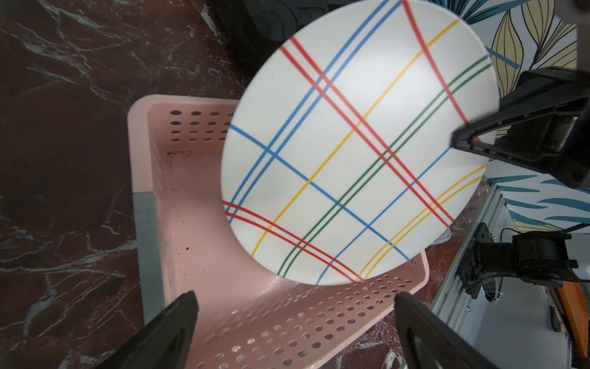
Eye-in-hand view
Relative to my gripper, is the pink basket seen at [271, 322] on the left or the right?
left
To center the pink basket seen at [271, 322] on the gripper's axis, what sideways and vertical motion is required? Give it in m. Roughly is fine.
The gripper should go 0.02 meters to the left and 0.14 meters down.
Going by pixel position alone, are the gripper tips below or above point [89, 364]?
In the camera image, the gripper tips are above point [89, 364].
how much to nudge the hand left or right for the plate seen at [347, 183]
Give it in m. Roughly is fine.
Just about 0.05 meters to the right.
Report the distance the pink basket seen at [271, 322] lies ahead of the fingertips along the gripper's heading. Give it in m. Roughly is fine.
0.07 meters.
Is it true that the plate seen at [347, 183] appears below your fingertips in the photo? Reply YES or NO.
NO.
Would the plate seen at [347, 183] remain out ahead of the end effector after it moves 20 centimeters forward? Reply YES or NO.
NO.
